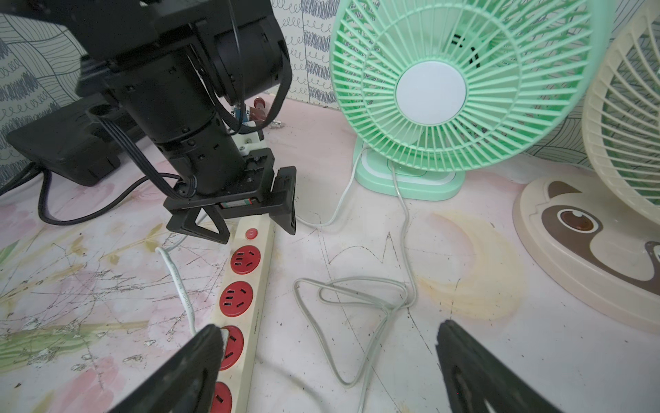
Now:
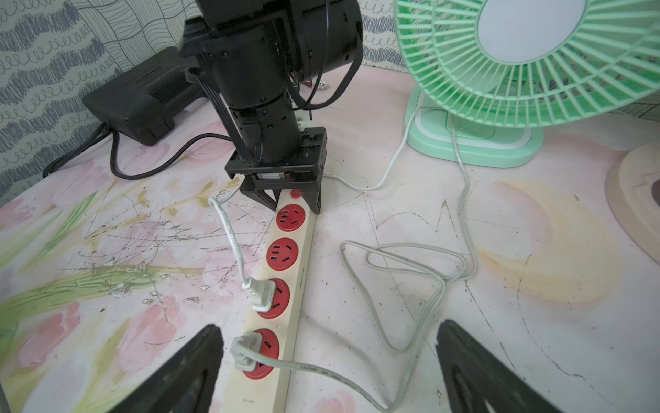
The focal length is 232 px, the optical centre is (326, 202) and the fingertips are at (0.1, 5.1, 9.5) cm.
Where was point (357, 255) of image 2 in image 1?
[310, 292]
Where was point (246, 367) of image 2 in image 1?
out of view
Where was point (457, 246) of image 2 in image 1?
[399, 276]
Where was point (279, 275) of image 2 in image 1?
[232, 322]
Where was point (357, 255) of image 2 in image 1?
[311, 292]
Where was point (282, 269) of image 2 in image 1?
[235, 315]
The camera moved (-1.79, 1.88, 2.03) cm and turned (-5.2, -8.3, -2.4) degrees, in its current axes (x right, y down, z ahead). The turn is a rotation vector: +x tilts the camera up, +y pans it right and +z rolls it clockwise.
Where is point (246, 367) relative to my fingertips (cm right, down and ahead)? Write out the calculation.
In image 1: out of view, so can't triangulate
Depth by eye ~ 19.4 cm
Right of the camera ~ -6.8 cm
Down from the camera ~ 12.9 cm
Offset = (right, down, depth) - fingertips = (-6.8, 12.9, 19.4) - (0.1, 5.1, 9.5) = (-6.9, 7.8, 9.9) cm
Between the fingers? no
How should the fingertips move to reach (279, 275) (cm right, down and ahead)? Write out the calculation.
In image 1: (232, 322)
Lens distortion: small, but non-square pixels can throw off triangulation
Depth by eye ~ 24.8 cm
Right of the camera ~ -5.1 cm
Down from the camera ~ 7.3 cm
Offset = (right, down, depth) - fingertips = (-5.1, 7.3, 24.8) - (0.1, 5.1, 9.5) = (-5.2, 2.2, 15.3) cm
Between the fingers? no
